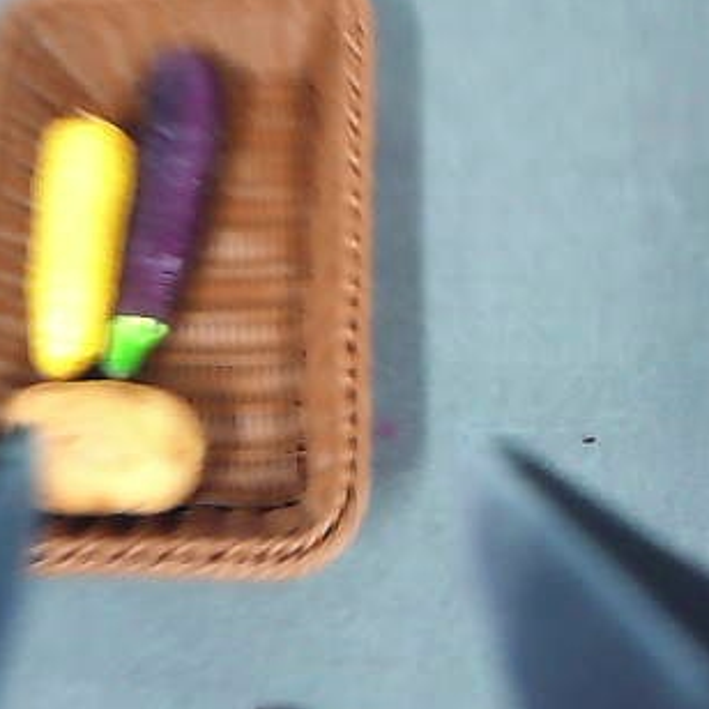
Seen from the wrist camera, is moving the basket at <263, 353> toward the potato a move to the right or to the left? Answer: left
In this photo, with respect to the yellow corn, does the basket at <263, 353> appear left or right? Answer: right
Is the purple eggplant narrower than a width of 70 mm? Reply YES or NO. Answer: YES
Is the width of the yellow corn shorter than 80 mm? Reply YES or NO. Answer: YES
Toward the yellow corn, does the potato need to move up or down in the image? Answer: up
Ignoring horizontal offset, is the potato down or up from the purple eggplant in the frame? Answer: down
